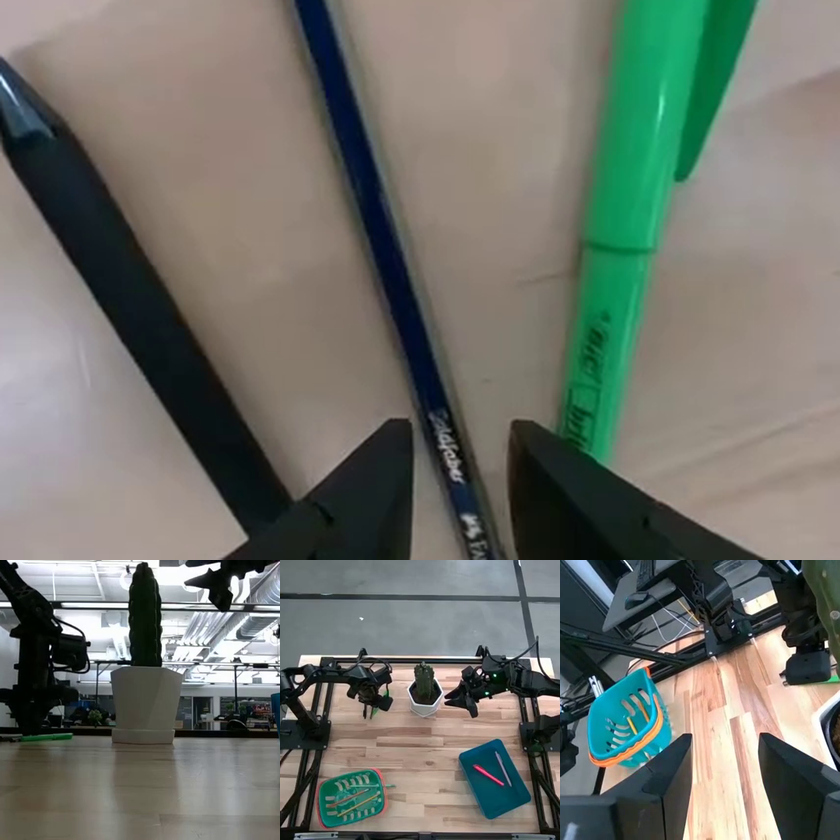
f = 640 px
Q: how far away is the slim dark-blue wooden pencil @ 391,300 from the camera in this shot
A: 10.3 cm
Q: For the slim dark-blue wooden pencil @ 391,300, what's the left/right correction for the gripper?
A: left: 1.4 cm
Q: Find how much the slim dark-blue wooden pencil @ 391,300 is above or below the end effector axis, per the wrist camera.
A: up: 2.6 cm
